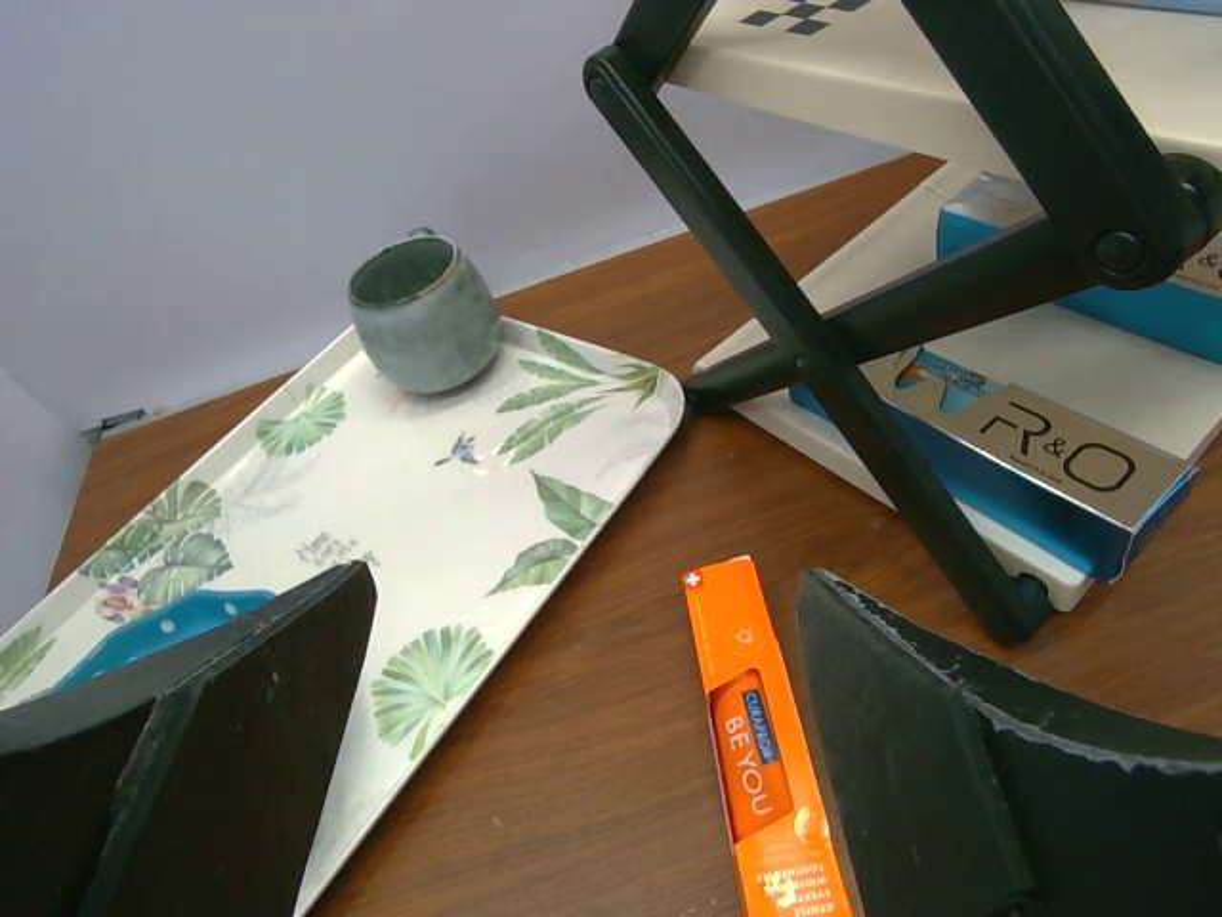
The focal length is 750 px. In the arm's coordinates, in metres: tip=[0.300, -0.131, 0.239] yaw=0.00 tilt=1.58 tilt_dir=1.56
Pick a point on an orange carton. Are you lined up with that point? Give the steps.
Orange carton: at (787, 868)
Where the gripper would land if lowered vertically: (725, 873)
Gap right in the picture ≈ 0.027 m
Gap up in the picture ≈ -0.007 m
Picture right, in the arm's axes = (cos(yaw), sin(yaw)) = (cos(0.00), sin(0.00)) = (1.000, 0.000)
Picture up, in the arm's axes = (-sin(yaw), cos(yaw)) = (0.000, 1.000)
Move = gap right × picture right + gap up × picture up = 0.027 × (1.000, 0.000) + (-0.007) × (0.000, 1.000) = (0.027, -0.007) m
Target = tip + move = (0.300, -0.131) + (0.027, -0.007) = (0.327, -0.138) m
Distance to move = √(0.027² + (-0.007)²) = 0.028 m
Lined up (within 0.02 m)? 0.028 ≥ 0.02, so no
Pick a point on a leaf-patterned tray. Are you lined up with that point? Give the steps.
Leaf-patterned tray: at (472, 491)
Where the gripper would land if lowered vertically: (725, 873)
Gap right in the picture ≈ -0.135 m
Gap up in the picture ≈ 0.223 m
Picture right, in the arm's axes = (cos(yaw), sin(yaw)) = (cos(0.00), sin(0.00)) = (1.000, 0.000)
Picture up, in the arm's axes = (-sin(yaw), cos(yaw)) = (0.000, 1.000)
Move = gap right × picture right + gap up × picture up = -0.135 × (1.000, 0.000) + 0.223 × (0.000, 1.000) = (-0.135, 0.223) m
Target = tip + move = (0.300, -0.131) + (-0.135, 0.223) = (0.165, 0.092) m
Distance to move = √((-0.135)² + 0.223²) = 0.261 m
Lined up (within 0.02 m)? 0.261 ≥ 0.02, so no
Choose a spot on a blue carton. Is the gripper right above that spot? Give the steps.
Blue carton: at (1062, 478)
Where the gripper would land if lowered vertically: (725, 873)
Gap right in the picture ≈ 0.166 m
Gap up in the picture ≈ 0.123 m
Picture right, in the arm's axes = (cos(yaw), sin(yaw)) = (cos(0.00), sin(0.00)) = (1.000, 0.000)
Picture up, in the arm's axes = (-sin(yaw), cos(yaw)) = (0.000, 1.000)
Move = gap right × picture right + gap up × picture up = 0.166 × (1.000, 0.000) + 0.123 × (0.000, 1.000) = (0.166, 0.123) m
Target = tip + move = (0.300, -0.131) + (0.166, 0.123) = (0.466, -0.008) m
Distance to move = √(0.166² + 0.123²) = 0.207 m
Lined up (within 0.02 m)? 0.207 ≥ 0.02, so no
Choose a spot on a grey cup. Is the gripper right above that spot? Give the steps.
Grey cup: at (426, 316)
Where the gripper would land if lowered vertically: (725, 873)
Gap right in the picture ≈ -0.148 m
Gap up in the picture ≈ 0.311 m
Picture right, in the arm's axes = (cos(yaw), sin(yaw)) = (cos(0.00), sin(0.00)) = (1.000, 0.000)
Picture up, in the arm's axes = (-sin(yaw), cos(yaw)) = (0.000, 1.000)
Move = gap right × picture right + gap up × picture up = -0.148 × (1.000, 0.000) + 0.311 × (0.000, 1.000) = (-0.148, 0.311) m
Target = tip + move = (0.300, -0.131) + (-0.148, 0.311) = (0.152, 0.180) m
Distance to move = √((-0.148)² + 0.311²) = 0.344 m
Lined up (within 0.02 m)? 0.344 ≥ 0.02, so no
